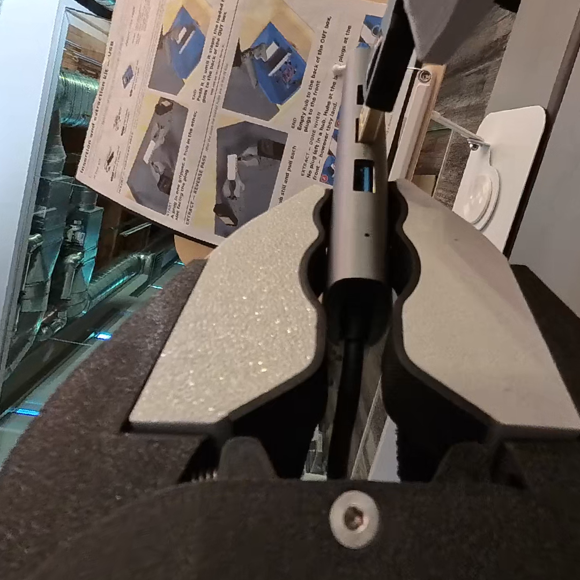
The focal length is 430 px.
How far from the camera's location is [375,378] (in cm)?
331.3

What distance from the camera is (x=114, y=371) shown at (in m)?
0.08

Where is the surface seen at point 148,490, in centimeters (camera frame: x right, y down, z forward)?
(-1.7, 2.4, 6.4)

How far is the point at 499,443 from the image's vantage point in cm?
6.2

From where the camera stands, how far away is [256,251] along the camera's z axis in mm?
100

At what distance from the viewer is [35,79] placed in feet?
8.31

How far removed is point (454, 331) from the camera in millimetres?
77

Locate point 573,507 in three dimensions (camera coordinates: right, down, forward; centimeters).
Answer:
(3.6, 2.7, 5.4)

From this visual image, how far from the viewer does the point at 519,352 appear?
7.2 centimetres

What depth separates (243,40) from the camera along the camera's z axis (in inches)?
16.74

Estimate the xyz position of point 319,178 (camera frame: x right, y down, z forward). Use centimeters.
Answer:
(3.3, -11.7, 43.1)

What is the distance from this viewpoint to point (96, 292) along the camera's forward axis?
5.17 meters
